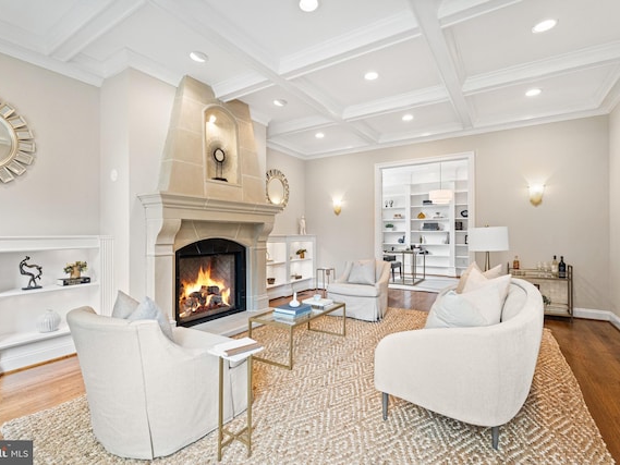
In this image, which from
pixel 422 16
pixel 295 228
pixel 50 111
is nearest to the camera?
pixel 422 16

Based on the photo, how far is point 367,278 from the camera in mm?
4655

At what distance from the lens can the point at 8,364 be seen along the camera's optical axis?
2.80 m

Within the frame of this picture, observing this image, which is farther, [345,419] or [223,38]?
[223,38]

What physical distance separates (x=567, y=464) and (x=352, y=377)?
139 centimetres

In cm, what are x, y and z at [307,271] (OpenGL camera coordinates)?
(-5, -81, -683)

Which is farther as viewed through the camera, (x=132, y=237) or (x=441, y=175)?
(x=441, y=175)

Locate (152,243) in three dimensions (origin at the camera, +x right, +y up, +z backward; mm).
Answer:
(-1656, -114, -3429)

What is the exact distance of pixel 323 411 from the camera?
2185mm

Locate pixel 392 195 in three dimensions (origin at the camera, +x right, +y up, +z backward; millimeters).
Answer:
(2450, 1098, -9796)

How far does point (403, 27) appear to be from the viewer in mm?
2789

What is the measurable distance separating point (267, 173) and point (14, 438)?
4.88 metres

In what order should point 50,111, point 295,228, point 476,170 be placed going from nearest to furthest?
point 50,111, point 476,170, point 295,228

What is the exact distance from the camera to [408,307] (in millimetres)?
5101

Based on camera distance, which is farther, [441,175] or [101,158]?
[441,175]

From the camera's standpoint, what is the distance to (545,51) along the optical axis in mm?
3330

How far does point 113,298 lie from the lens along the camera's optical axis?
3409mm

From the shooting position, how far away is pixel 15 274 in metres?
3.05

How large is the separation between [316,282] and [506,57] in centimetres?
449

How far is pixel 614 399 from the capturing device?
2409mm

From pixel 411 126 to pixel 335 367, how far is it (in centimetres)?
422

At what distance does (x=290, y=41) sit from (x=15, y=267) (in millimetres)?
3334

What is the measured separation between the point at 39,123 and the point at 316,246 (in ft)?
16.1
